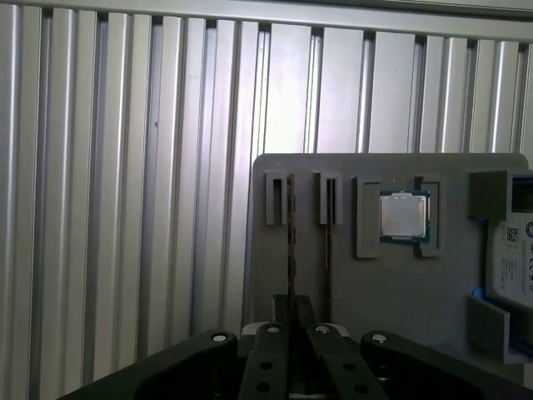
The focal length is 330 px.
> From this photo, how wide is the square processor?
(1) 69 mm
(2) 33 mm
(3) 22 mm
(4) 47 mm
(2) 33 mm
